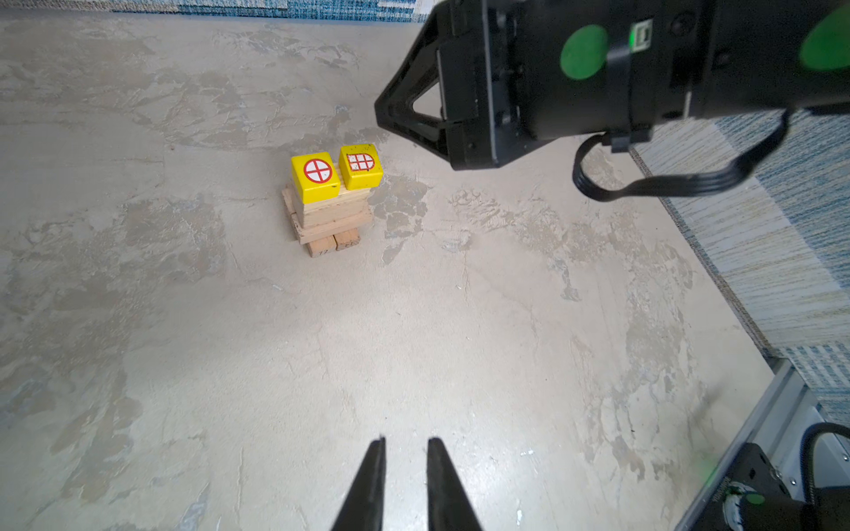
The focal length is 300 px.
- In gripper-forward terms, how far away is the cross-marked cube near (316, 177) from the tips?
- 6.5 in
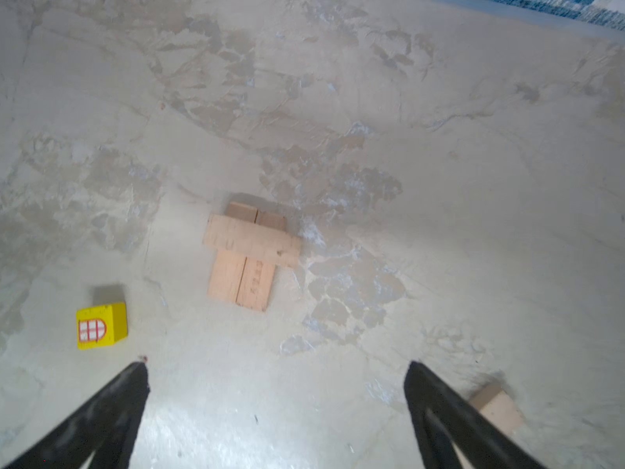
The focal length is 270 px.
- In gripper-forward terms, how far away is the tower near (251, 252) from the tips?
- 4.5 in
